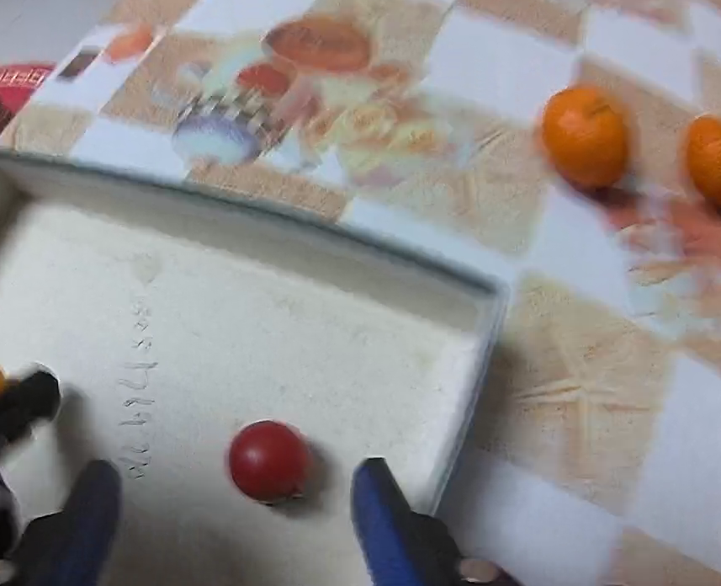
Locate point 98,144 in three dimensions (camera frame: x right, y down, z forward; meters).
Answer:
(-0.117, -0.072, 0.210)

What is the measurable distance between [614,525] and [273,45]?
0.795 ft

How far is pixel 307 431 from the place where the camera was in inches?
6.04

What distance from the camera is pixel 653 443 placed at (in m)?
0.151

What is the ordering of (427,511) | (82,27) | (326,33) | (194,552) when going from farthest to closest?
(82,27) → (326,33) → (194,552) → (427,511)

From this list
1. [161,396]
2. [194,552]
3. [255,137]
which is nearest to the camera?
[194,552]

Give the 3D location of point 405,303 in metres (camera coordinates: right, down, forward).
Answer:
(0.015, 0.003, 0.164)

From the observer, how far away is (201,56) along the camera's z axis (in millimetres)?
229

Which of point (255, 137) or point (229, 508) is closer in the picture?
point (229, 508)

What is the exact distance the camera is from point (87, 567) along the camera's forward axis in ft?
0.246

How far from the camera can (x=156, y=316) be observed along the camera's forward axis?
169mm

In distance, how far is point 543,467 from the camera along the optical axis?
0.150m

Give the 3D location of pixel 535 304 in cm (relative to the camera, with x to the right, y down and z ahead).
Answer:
(6.1, 0.3, 17.2)

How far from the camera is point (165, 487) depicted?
145 mm

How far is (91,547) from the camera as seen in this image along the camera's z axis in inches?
3.08

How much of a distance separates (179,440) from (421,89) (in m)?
0.171

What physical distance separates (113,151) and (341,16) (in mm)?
130

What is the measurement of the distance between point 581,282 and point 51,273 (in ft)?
0.662

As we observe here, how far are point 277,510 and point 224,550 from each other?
0.020m

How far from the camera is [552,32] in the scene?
22.8cm

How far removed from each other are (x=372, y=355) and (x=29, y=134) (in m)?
0.207

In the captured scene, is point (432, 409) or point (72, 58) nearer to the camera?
point (432, 409)

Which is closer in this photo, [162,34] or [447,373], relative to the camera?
[447,373]
